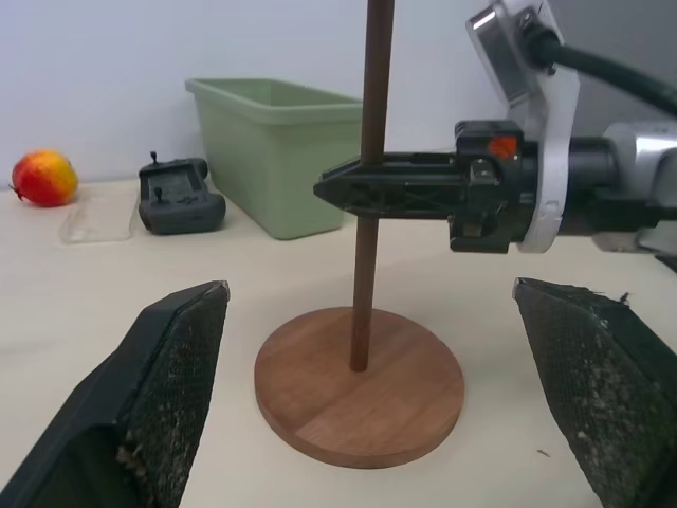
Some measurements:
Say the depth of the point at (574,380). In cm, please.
Approx. 7.7 centimeters

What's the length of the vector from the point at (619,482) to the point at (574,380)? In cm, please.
Approx. 1.7 centimeters

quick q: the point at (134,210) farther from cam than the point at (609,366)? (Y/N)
Y

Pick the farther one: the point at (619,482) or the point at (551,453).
The point at (551,453)

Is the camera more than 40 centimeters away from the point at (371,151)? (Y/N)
N

